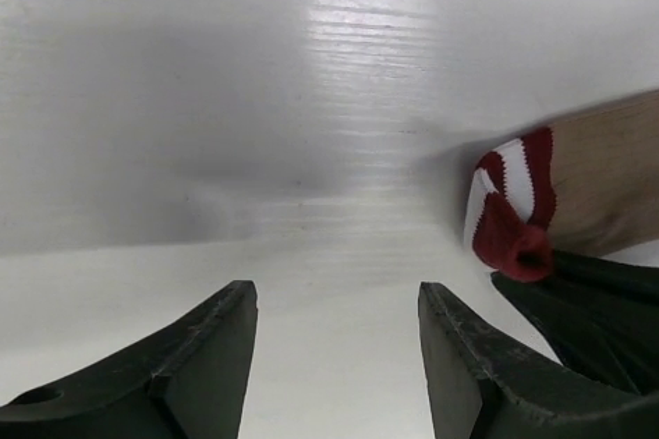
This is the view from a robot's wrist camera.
- Is 'go left' good advice for getting the gripper to the red-and-white striped cuff @ x=510, y=211, judging by the camera view?
- No
- Seen from the wrist camera, if the red-and-white striped cuff @ x=510, y=211 were carried over to a box held by the gripper, which way would the red-and-white striped cuff @ x=510, y=211 move, left or right?
- Left
